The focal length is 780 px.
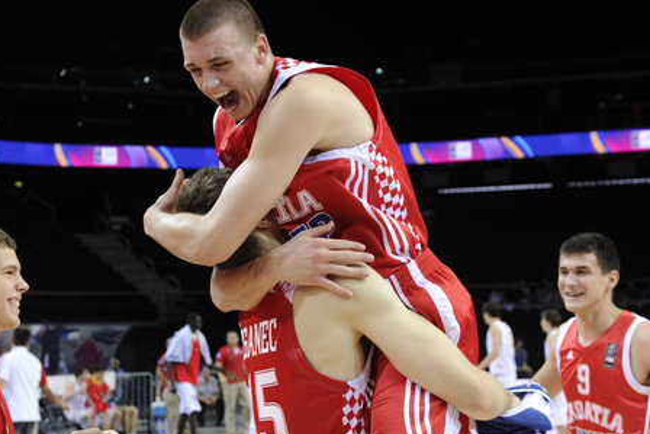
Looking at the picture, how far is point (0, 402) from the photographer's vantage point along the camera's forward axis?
2369 mm

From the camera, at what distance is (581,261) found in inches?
139

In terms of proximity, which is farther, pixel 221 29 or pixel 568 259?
pixel 568 259

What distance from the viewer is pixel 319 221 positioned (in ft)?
7.59

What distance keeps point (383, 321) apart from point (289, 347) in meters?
0.29

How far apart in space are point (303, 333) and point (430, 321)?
0.35 m

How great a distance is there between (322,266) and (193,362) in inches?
359

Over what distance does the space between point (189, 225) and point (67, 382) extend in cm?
998

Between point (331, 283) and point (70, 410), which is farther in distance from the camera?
point (70, 410)

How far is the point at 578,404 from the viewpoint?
350cm

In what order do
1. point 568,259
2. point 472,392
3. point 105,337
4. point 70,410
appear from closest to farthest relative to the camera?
1. point 472,392
2. point 568,259
3. point 70,410
4. point 105,337

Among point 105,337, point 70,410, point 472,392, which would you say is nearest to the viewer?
point 472,392

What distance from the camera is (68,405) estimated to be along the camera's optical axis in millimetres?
10554

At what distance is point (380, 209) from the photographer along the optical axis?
7.45 ft

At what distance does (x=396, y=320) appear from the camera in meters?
2.02

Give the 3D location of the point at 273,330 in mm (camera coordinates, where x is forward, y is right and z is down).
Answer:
(2201, -146, 320)

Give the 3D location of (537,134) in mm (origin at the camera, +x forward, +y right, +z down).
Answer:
(19985, 5359, -2089)

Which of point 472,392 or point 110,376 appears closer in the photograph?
point 472,392

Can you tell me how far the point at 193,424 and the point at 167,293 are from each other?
8.99 meters

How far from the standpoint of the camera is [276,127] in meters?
2.09

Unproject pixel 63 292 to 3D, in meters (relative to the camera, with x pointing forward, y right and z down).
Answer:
(16.96, -5.78, 1.66)

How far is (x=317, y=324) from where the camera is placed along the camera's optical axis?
2.09 m

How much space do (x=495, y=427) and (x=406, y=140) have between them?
18.8 m
